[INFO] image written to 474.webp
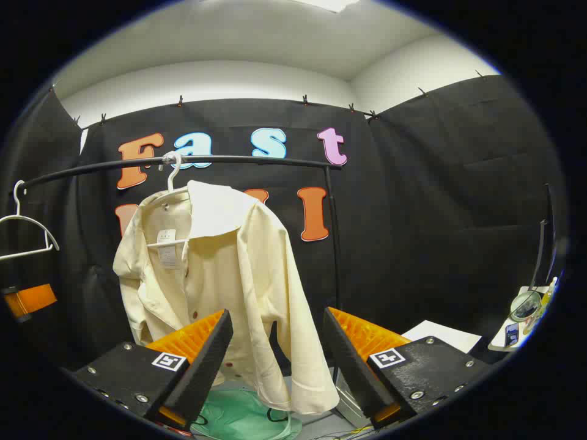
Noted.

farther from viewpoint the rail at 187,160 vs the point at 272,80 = point at 272,80
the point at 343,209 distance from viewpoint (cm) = 109.7
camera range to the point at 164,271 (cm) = 33.4
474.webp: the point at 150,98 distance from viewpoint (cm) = 76.9
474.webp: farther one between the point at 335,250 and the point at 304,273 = point at 304,273
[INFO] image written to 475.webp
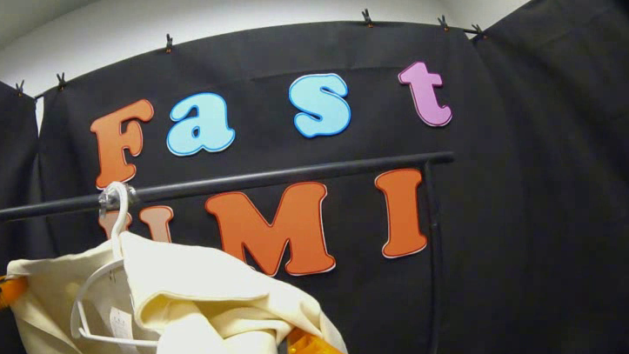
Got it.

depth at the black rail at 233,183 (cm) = 28.3
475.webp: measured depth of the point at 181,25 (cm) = 95.3
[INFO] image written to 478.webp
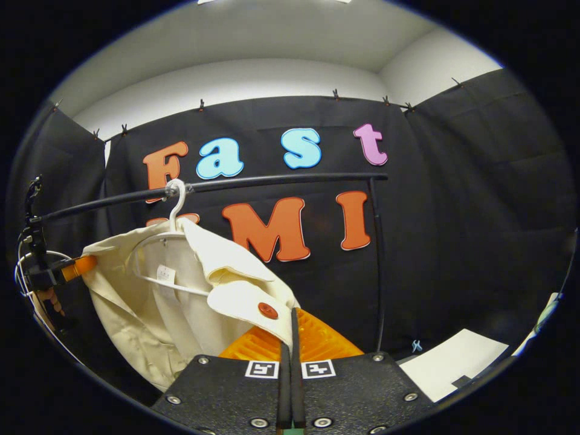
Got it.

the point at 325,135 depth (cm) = 90.5
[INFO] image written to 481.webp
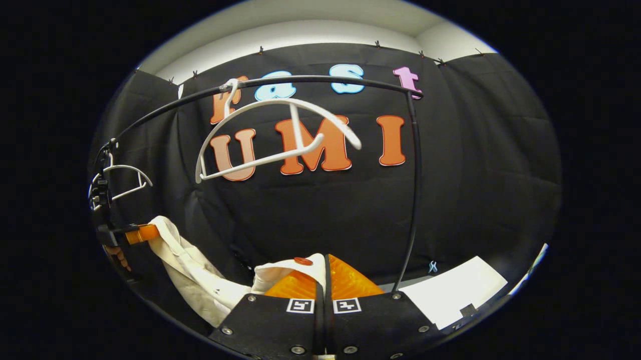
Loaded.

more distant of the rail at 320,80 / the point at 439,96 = point at 439,96
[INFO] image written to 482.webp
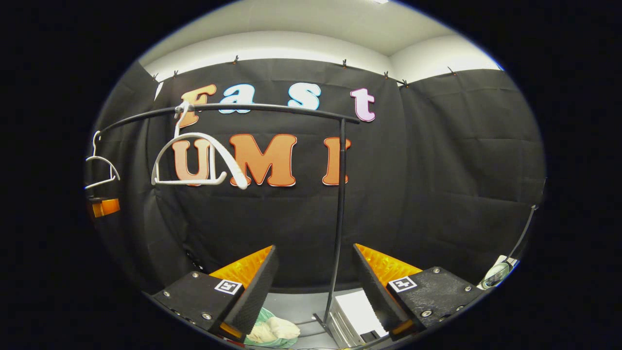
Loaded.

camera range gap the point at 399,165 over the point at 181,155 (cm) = 29.5
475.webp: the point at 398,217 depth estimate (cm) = 84.4
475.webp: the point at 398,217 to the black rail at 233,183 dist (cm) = 67.6
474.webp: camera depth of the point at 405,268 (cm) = 112.7
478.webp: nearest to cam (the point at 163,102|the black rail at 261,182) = black rail at 261,182
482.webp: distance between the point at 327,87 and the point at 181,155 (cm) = 106.5
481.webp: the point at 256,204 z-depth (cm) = 92.6
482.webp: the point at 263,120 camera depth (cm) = 79.7
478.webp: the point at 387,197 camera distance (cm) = 92.6
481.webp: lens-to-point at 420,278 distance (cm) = 105.7
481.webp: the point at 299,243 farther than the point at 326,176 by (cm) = 14.8
